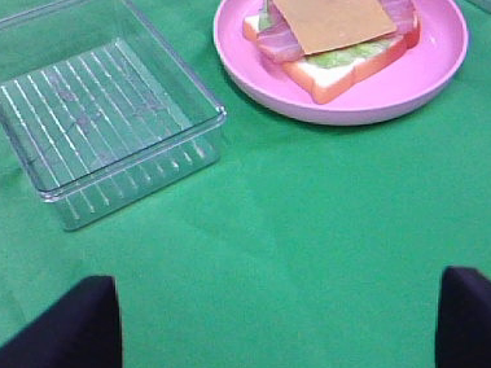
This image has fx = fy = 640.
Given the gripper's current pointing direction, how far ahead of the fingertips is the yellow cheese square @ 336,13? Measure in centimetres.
44 cm.
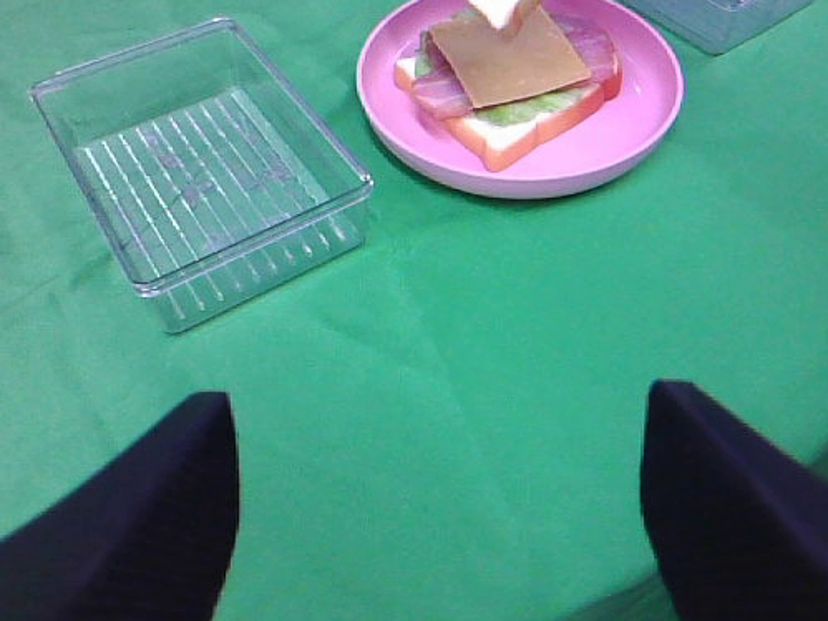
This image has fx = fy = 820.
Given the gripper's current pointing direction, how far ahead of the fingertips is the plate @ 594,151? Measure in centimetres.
40 cm.
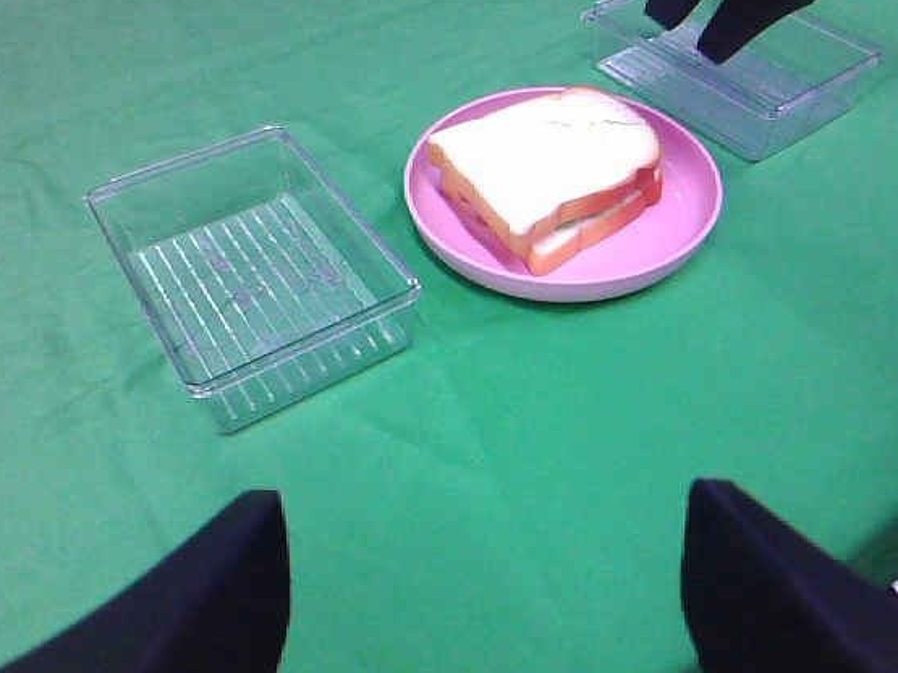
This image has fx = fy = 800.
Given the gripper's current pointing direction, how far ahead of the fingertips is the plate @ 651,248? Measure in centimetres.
41 cm.
